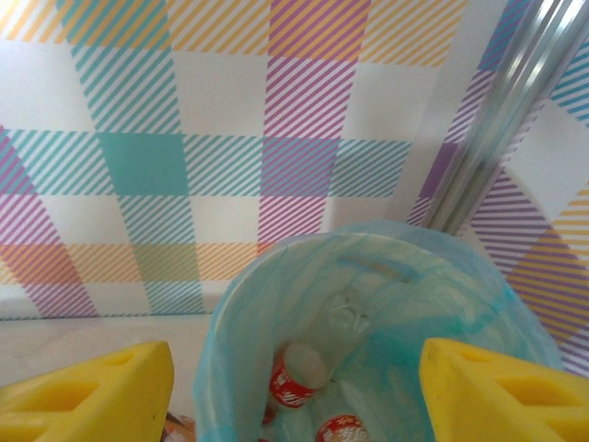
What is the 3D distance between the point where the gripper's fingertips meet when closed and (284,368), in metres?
0.275

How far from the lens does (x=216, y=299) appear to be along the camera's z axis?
61.1cm

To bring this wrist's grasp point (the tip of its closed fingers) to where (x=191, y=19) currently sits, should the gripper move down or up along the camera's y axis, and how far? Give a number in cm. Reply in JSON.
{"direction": "up", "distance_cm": 20.9}

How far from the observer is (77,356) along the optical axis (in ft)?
1.784

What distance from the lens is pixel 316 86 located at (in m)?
0.364

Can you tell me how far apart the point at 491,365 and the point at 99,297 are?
0.616 metres

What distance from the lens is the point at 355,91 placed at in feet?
1.221

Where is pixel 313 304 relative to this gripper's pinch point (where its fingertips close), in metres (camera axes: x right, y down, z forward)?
(0.023, 0.052, 0.292)

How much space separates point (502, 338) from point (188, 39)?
14.91 inches

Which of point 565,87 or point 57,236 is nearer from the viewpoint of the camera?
point 565,87

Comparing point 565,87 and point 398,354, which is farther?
point 398,354

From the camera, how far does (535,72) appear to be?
1.134 feet

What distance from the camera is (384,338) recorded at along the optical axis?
16.93 inches

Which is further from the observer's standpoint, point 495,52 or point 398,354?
point 398,354

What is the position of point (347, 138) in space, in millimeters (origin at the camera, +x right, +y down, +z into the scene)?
(65, -95, 412)

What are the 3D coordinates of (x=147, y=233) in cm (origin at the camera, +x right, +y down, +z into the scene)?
(-19.2, 1.5, 48.6)

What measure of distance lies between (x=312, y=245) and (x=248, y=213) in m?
0.151

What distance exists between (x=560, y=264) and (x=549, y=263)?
12mm

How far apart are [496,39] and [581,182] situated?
157mm

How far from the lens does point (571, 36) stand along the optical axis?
0.317 meters

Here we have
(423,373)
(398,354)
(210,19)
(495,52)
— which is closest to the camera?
(423,373)

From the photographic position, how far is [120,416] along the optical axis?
6.7 cm

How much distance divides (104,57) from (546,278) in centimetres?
47.0

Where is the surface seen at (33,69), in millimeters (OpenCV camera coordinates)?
(-232, -138, 324)

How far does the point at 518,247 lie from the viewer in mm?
390

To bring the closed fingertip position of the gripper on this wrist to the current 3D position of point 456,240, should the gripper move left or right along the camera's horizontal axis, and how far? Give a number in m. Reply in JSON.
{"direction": "right", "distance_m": 0.159}

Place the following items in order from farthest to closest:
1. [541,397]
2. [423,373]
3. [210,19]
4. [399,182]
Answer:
[399,182], [210,19], [423,373], [541,397]
